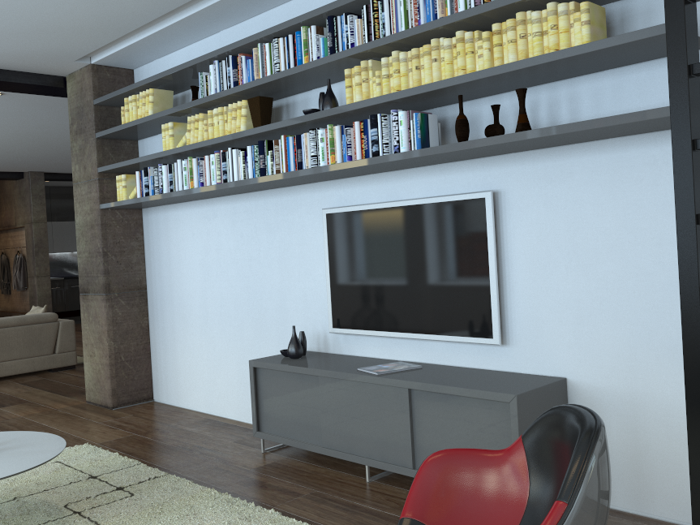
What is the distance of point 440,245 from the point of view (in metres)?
4.01

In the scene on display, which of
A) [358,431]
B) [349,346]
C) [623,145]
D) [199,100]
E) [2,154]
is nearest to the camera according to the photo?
[623,145]

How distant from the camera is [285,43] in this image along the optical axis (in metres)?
4.42

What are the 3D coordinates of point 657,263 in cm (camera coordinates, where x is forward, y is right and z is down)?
(323, 137, 0)

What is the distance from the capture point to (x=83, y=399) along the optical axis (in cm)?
673

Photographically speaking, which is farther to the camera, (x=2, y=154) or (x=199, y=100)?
(x=2, y=154)

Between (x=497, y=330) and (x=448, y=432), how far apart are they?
0.59 meters

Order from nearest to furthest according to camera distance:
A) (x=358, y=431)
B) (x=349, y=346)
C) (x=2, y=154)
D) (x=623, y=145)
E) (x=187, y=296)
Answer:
1. (x=623, y=145)
2. (x=358, y=431)
3. (x=349, y=346)
4. (x=187, y=296)
5. (x=2, y=154)

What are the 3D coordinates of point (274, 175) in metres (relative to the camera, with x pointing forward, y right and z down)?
(4.46, -0.47, -0.54)

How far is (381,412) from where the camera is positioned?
3.89 metres

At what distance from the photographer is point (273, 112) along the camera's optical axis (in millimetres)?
5053

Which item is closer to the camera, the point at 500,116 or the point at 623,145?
the point at 623,145

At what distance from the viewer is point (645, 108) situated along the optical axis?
3226mm

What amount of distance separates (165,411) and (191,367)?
1.42 feet

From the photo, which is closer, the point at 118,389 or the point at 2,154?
the point at 118,389

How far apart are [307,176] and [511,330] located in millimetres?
1501

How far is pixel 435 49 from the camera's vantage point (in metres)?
3.63

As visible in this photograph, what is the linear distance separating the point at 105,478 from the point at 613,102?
11.4 ft

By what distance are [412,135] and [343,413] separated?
160 centimetres

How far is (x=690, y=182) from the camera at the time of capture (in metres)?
2.60

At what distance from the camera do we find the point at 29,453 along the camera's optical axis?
135 inches

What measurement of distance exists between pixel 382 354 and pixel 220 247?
181 centimetres

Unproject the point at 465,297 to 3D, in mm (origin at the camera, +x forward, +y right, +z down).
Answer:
(3911, 623, 188)
